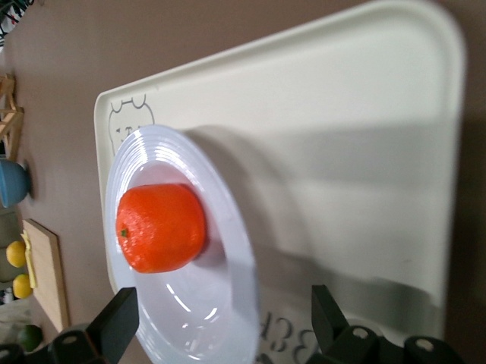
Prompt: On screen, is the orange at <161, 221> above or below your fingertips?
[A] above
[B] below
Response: [A] above

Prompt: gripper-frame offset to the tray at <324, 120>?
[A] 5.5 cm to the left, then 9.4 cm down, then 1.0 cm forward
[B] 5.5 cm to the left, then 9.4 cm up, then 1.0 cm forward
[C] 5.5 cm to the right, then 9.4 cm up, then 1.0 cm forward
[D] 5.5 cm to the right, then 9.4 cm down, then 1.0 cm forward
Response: [C] 5.5 cm to the right, then 9.4 cm up, then 1.0 cm forward

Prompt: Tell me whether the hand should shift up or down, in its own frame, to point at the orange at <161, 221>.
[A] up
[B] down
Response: [A] up

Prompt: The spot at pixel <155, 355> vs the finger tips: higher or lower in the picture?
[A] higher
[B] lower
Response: [B] lower

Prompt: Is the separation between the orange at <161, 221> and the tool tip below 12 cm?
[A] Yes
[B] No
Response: [A] Yes

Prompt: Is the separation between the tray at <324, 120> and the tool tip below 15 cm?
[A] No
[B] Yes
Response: [B] Yes

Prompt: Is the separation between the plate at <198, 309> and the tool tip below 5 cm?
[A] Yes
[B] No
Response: [B] No

